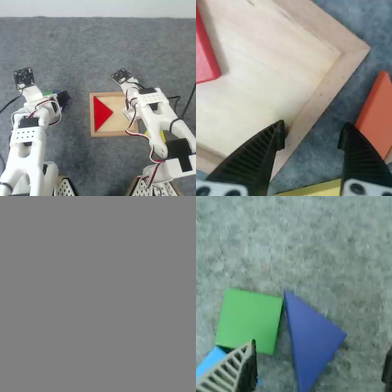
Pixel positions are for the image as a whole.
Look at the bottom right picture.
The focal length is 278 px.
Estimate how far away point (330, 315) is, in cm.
18.5
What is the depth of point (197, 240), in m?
0.183
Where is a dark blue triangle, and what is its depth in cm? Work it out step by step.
Position in the image: (310, 337)
Endpoints: (292, 344), (346, 335)
Size in the image = √((346 − 292)² + (344 − 335)²) = 55 px
True size ≈ 3.4 cm
Distance = focal length × true size / size in the image = 278 × 3.4 / 55 = 17.2 cm
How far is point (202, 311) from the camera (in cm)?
17.1
